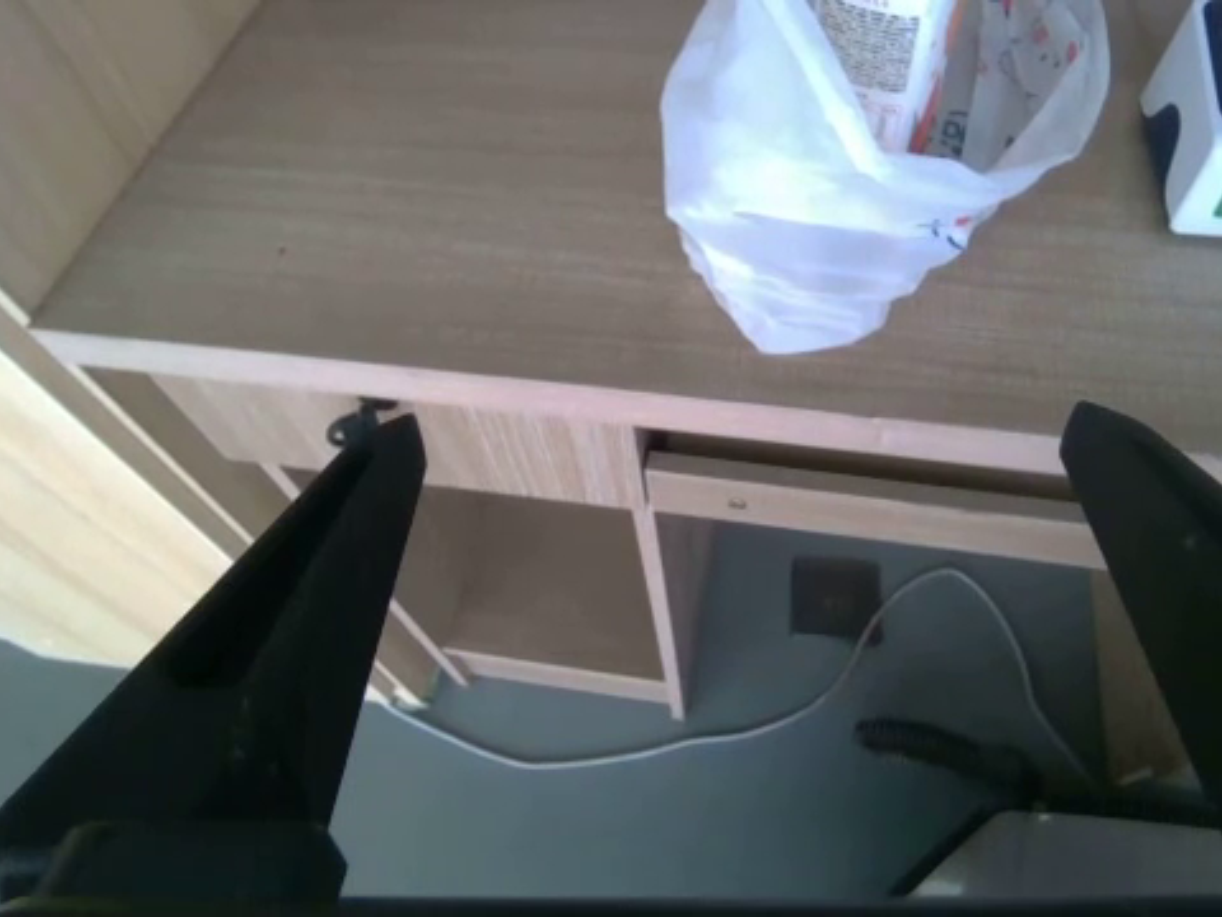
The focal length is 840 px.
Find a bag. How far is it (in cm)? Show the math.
Position in the image: (818, 217)
Edges: (665, 177), (1039, 177)
Span in the image = 1039 - 665 = 374 px
Real span ≈ 16.2 cm
Distance from the camera = focal length × real span / span in the image = 840 × 16.2 / 374 = 36.4 cm
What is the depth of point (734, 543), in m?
1.158
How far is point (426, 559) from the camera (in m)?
0.910
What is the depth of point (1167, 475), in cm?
10.4
